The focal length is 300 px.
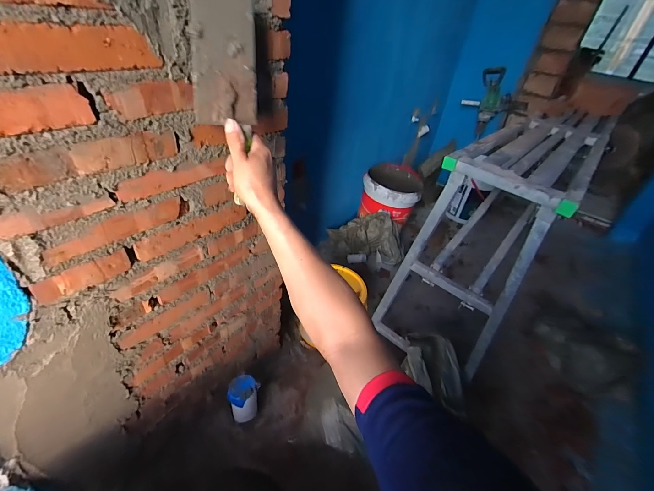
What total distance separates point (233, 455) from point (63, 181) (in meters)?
0.840

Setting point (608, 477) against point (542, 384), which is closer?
point (608, 477)

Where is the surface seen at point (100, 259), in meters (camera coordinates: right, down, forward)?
(-0.348, 0.022, 0.469)

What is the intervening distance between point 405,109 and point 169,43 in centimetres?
153.3

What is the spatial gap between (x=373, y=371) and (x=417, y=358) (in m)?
0.583

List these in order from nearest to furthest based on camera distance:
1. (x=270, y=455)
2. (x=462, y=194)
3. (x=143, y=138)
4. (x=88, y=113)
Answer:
(x=88, y=113)
(x=143, y=138)
(x=270, y=455)
(x=462, y=194)

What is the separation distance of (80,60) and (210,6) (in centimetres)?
18.2

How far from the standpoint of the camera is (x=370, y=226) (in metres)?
1.585

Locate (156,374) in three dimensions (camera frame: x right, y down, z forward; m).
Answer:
(-0.383, 0.289, 0.683)

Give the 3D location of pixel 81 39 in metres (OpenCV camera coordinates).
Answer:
(-0.276, -0.232, 0.342)

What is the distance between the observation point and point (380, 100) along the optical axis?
1.489 m

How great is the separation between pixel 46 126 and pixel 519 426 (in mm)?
1402

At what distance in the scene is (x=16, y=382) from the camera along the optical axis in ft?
1.508

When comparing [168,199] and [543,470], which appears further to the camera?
[543,470]

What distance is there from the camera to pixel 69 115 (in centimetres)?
36.3

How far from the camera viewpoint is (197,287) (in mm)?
660

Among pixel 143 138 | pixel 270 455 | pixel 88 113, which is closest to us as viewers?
pixel 88 113

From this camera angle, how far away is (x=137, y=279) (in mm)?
535

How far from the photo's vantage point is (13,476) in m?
0.523

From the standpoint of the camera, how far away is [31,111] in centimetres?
33.6

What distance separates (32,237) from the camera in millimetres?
389

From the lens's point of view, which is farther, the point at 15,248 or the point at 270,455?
the point at 270,455

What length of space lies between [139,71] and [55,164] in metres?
0.158
